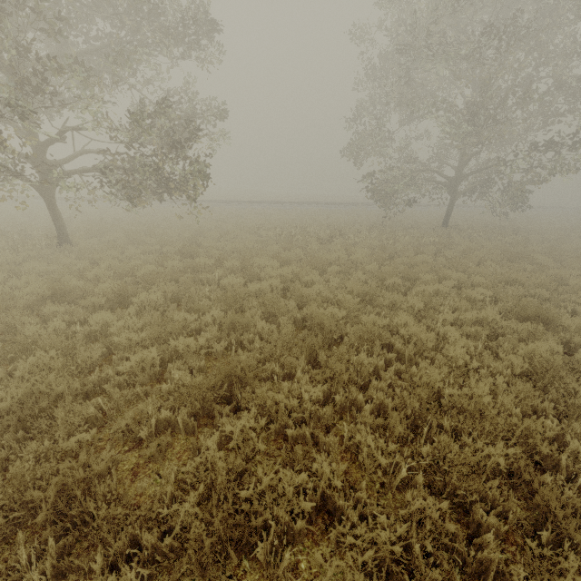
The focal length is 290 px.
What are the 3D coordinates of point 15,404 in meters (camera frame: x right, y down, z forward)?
(-3.62, 1.50, 3.83)

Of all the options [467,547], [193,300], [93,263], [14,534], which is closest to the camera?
[467,547]

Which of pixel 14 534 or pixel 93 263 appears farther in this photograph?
pixel 93 263

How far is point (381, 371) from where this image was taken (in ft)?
16.8

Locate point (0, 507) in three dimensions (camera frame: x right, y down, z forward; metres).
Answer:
(-2.66, 1.99, 2.67)

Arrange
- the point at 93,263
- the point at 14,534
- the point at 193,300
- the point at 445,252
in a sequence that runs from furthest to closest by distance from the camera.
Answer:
1. the point at 445,252
2. the point at 93,263
3. the point at 193,300
4. the point at 14,534

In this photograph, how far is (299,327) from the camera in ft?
23.3

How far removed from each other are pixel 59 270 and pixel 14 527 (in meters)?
7.91

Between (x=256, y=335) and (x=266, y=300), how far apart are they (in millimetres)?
1143

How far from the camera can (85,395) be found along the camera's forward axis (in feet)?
14.9

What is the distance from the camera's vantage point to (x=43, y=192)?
37.5 feet

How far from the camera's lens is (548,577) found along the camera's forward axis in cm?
236

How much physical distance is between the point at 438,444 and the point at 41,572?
417 cm

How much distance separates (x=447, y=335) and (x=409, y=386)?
6.90 feet

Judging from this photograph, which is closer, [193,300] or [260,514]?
[260,514]

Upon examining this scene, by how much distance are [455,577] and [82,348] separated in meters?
5.92

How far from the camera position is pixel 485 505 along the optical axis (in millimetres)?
3230

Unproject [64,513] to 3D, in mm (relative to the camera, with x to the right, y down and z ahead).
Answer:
(-2365, 2336, 3045)

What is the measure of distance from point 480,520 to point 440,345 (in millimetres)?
3490

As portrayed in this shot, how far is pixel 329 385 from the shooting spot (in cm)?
450

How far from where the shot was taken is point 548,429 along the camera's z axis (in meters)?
3.76

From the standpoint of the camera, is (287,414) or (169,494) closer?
(169,494)

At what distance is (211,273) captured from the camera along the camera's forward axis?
1016 centimetres
